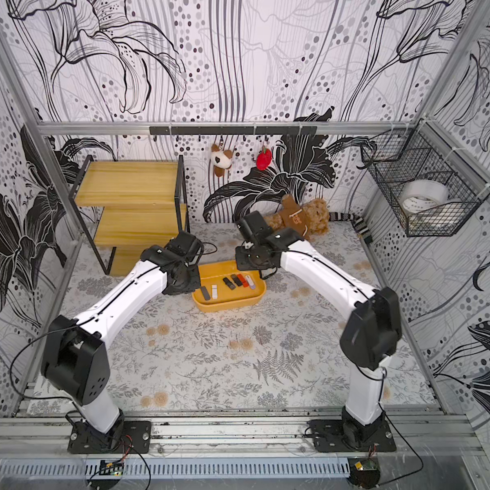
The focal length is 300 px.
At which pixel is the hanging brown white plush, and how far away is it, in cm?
(222, 159), 96.1 cm
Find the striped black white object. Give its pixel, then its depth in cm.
(333, 216), 122.3 cm
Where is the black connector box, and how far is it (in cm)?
(364, 473), 71.7 cm
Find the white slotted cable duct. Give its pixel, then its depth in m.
(276, 467), 0.712 m
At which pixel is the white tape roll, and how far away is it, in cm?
(419, 194), 72.6 cm
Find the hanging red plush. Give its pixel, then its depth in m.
(263, 159), 0.961 m
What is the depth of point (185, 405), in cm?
80.6
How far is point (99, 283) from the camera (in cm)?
105.9
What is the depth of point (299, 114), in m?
0.930
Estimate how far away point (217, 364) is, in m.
0.874
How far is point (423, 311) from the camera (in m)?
0.940
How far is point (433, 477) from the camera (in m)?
0.695
